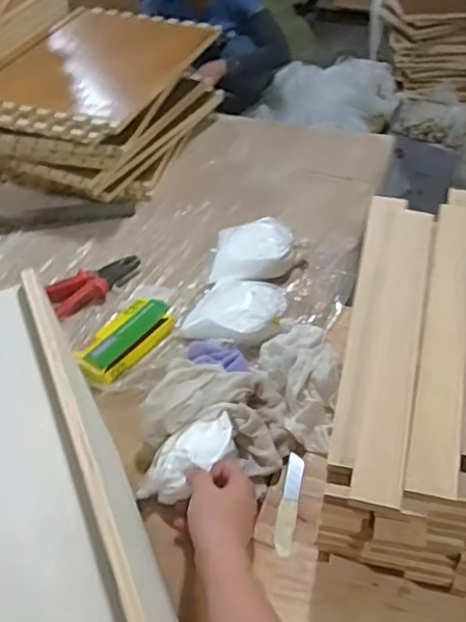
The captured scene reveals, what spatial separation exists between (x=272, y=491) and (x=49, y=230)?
56.4 cm

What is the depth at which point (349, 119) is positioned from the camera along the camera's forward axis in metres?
2.22

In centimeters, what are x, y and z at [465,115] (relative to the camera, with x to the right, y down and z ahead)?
(73.8, -61.7, 203.4)

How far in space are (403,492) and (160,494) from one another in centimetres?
27.9

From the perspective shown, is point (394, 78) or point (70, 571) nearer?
point (70, 571)

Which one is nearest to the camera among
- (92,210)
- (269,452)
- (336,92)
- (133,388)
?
(269,452)

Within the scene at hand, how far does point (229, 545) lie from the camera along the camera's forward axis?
0.51m

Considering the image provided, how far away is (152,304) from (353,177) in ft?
1.38

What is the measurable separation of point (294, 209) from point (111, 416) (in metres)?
0.44

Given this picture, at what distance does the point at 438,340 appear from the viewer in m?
0.58

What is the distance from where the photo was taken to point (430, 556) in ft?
1.75

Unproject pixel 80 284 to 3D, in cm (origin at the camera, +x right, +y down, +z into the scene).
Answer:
(-20.5, -3.5, 88.5)

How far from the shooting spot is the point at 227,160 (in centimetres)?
108.5

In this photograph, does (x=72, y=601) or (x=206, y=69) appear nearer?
(x=72, y=601)

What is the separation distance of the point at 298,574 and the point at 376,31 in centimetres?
243.1

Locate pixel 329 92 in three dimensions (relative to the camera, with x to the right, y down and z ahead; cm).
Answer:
(35.3, -78.8, 237.2)

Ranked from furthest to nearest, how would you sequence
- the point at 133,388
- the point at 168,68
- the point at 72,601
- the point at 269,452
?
the point at 168,68, the point at 133,388, the point at 269,452, the point at 72,601

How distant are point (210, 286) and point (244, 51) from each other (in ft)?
5.02

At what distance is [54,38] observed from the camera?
1.14 metres

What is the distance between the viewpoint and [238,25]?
2.19 meters

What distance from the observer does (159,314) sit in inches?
32.34

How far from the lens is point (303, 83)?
2.42 metres

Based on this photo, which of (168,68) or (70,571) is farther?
(168,68)
